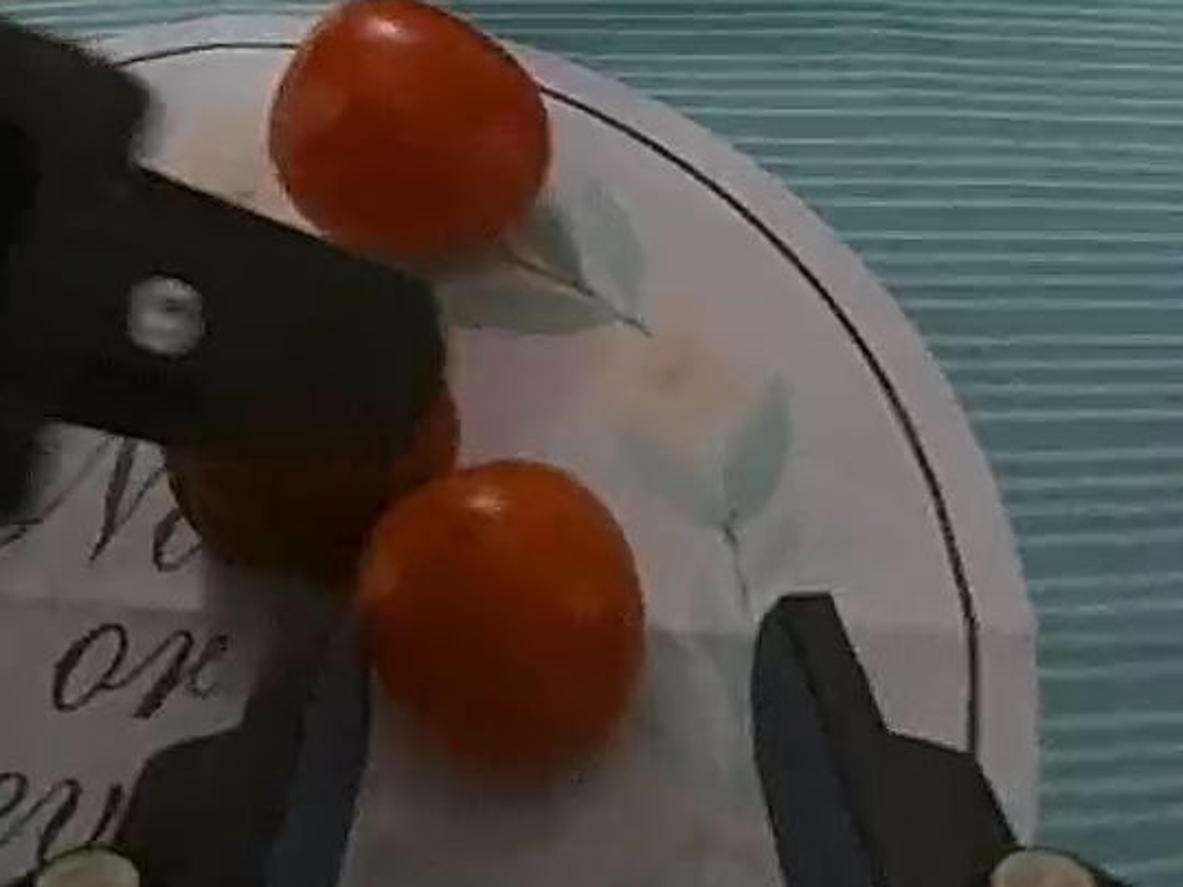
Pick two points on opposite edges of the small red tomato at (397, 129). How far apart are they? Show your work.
Physical size ≈ 3.6 cm
Edges: (283, 72), (536, 199)
Apparent size = √((536 - 283)² + (199 - 72)²) = 283 px
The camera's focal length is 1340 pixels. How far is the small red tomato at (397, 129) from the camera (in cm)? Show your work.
Depth = focal length · physical size / apparent size = 1340 · 3.6 / 283 = 17.0 cm
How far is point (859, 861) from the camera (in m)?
0.083
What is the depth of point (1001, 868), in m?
0.077
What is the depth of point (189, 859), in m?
0.086
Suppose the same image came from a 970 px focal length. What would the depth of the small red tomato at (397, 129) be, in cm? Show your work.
Depth = focal length · physical size / apparent size = 970 · 3.6 / 283 = 12.3 cm
